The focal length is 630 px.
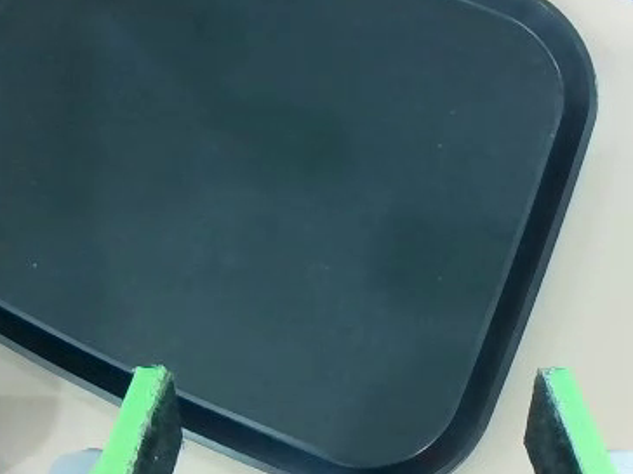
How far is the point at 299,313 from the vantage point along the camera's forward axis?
0.30m

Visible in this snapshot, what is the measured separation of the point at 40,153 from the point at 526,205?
25.4 cm

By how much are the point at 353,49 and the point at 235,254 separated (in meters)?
0.12

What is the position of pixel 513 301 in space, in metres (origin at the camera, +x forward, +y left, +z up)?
(0.284, -0.092, -0.030)

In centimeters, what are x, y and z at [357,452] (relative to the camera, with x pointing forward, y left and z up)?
(29.0, -1.9, -10.4)

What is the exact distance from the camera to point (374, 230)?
0.983ft

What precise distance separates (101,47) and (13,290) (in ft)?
0.46

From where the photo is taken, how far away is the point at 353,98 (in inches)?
12.07

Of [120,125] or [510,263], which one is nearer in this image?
[510,263]

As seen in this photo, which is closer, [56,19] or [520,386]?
[520,386]

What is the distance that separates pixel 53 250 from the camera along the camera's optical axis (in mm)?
311

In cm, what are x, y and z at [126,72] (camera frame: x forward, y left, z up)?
(31.8, 10.2, 8.7)

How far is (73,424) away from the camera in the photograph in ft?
1.00

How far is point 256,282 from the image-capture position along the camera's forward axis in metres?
0.30

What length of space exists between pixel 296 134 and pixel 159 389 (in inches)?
7.81

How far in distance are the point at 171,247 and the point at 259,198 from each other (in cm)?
5.0

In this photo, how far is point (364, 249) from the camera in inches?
11.78

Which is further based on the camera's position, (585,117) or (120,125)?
(120,125)

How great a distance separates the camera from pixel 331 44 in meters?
0.31

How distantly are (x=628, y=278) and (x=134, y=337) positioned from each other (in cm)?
25.0

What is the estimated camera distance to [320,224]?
30.2 centimetres
